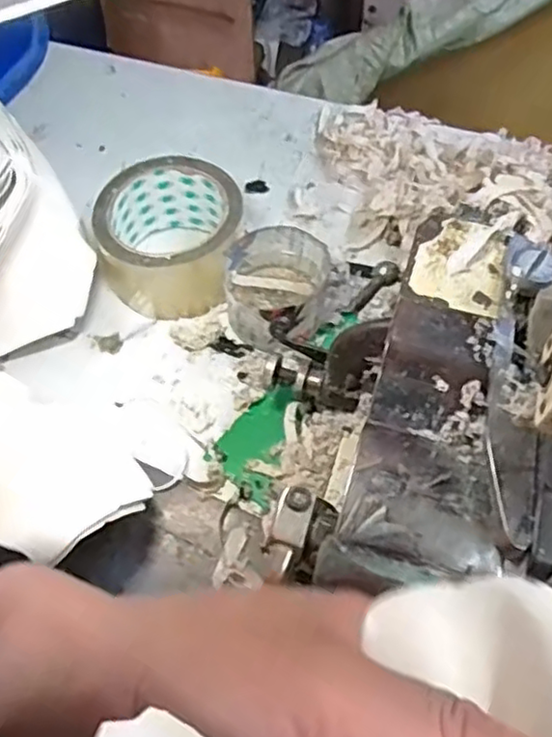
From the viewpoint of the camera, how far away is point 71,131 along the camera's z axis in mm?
574

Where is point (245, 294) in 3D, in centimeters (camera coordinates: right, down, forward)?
(-2.1, -5.2, 46.2)

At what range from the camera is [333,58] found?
2.753 ft

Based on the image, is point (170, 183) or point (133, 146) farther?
point (133, 146)

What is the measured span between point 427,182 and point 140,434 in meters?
0.28

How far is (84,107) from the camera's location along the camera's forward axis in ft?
1.91

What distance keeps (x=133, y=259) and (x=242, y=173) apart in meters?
0.16

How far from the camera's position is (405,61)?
0.85 meters

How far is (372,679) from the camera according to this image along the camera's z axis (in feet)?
0.49

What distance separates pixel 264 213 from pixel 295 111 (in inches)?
4.74

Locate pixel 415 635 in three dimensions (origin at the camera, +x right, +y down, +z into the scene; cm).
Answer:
(3.8, 7.2, 18.4)

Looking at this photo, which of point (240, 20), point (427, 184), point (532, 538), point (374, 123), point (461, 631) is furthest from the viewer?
point (240, 20)

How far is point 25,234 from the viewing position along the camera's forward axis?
44.2 cm

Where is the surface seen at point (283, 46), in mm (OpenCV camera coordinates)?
(18, -799, 1623)

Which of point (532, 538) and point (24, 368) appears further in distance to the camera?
point (24, 368)

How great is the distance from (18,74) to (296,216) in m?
0.29

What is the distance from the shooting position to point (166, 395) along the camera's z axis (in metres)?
0.44

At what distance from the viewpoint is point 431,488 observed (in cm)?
25.5

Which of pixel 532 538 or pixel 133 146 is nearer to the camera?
pixel 532 538

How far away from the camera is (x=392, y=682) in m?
0.15

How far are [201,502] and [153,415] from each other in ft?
0.22

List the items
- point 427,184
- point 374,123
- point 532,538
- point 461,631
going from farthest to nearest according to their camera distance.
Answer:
point 374,123 > point 427,184 > point 532,538 > point 461,631

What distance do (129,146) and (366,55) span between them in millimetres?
416
